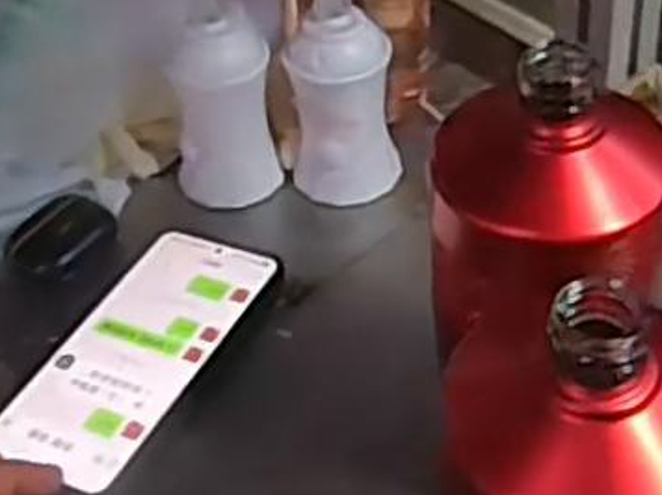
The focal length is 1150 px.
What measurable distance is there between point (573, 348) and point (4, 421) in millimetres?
324

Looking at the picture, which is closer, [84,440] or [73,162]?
[84,440]

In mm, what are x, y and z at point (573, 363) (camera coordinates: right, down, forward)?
(63, 30, 299)

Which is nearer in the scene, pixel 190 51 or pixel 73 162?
pixel 190 51

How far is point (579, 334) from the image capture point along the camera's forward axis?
0.968 ft

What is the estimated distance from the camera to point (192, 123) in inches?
24.85

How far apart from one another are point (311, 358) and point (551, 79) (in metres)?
0.249

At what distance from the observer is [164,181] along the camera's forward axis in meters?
0.673

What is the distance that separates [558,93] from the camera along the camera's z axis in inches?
14.44

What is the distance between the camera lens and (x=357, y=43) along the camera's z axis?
590mm

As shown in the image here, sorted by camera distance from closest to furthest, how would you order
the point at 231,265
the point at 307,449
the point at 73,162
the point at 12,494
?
1. the point at 12,494
2. the point at 307,449
3. the point at 231,265
4. the point at 73,162

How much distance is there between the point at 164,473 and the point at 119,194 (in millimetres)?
197

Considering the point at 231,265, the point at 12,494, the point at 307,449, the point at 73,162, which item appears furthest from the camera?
the point at 73,162

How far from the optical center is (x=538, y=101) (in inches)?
14.47

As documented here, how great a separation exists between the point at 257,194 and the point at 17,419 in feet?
0.620

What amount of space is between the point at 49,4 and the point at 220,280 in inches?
7.28

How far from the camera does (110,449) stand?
20.41 inches

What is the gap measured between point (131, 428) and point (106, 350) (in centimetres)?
5.5

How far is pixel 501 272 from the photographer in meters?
0.391

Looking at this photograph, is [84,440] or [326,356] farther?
[326,356]

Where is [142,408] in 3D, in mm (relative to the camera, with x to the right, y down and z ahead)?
(-87, 74, 534)

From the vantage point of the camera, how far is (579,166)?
0.384 metres

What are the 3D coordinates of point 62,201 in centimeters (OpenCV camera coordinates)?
(-14.6, -2.5, 62.7)
